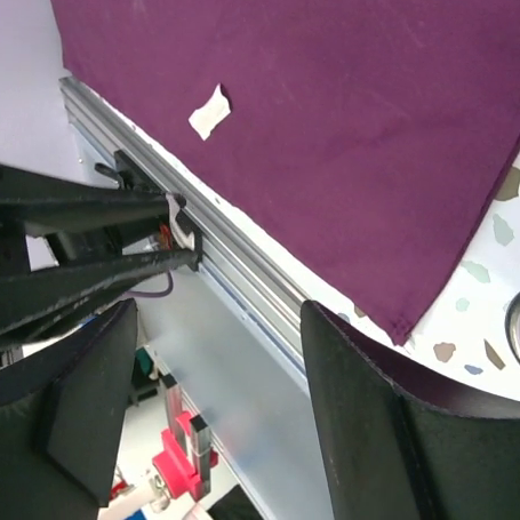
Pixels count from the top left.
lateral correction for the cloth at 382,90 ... Right.
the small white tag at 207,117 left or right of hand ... Left.
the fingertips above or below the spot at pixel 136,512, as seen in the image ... Above.
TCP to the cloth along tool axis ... 12.9cm.
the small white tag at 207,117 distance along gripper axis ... 24.9cm.
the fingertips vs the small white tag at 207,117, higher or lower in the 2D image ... Lower.
